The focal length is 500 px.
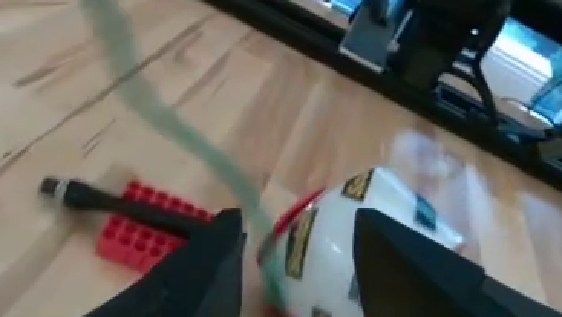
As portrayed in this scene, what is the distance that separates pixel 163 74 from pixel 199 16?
0.445ft

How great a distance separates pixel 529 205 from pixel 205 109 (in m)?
0.317

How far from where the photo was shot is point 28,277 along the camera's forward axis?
0.701 ft

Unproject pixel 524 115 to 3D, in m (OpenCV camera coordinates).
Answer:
(0.291, -0.052, 0.619)

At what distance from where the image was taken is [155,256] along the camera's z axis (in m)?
0.234

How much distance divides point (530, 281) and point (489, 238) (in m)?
0.041

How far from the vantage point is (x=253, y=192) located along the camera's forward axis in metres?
0.325

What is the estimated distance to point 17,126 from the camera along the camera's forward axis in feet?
0.910

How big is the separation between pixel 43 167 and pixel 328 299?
17.0 centimetres

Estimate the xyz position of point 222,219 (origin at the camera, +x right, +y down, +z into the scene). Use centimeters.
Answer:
(-1.1, 1.2, 9.5)

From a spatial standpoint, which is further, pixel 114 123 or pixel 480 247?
pixel 480 247

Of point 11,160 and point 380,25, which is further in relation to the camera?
point 380,25

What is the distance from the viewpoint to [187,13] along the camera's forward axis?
0.486 metres

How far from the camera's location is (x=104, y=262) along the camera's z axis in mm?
237

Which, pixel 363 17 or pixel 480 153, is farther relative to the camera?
pixel 363 17

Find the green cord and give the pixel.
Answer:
(138,89)

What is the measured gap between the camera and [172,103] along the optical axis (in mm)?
359

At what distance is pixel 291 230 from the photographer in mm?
216
